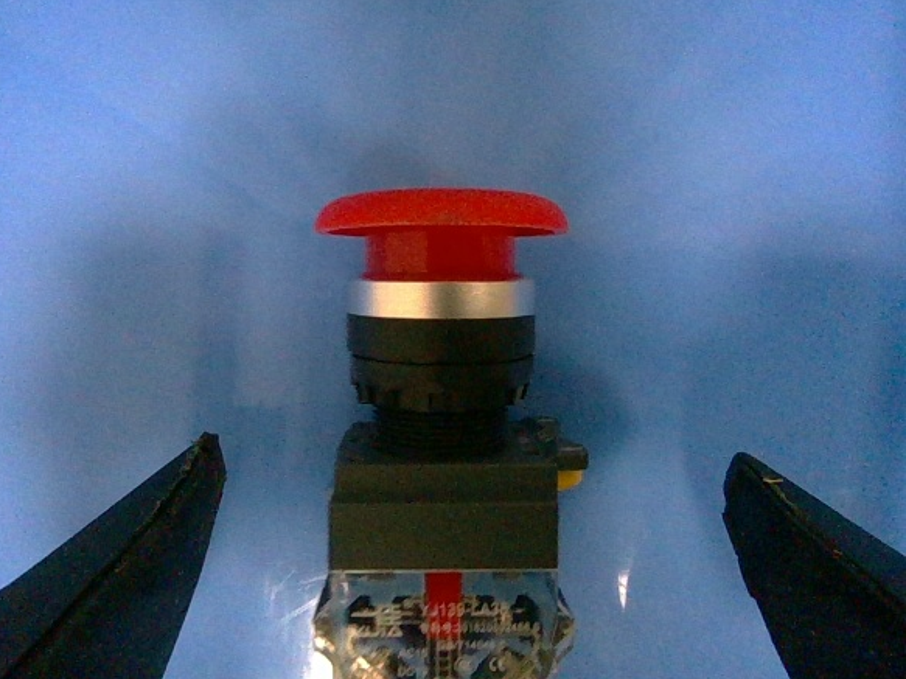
Operator: How much farther forward along the tool axis is the blue tray seen at (98,170) than the fingertips? Report lengths in centimeters. Just the number.
Robot: 4.1
Operator: Distance of the button seen at (440,386) from the gripper fingertips? Report lengths in centimeters. Just the number.
Robot: 1.4
Operator: In the gripper's frame of reference, is the blue tray seen at (98,170) up or down from the jaws' axis, and how much? Report lengths in centimeters. Just the number. Use signs: + is down.
Robot: -3.4
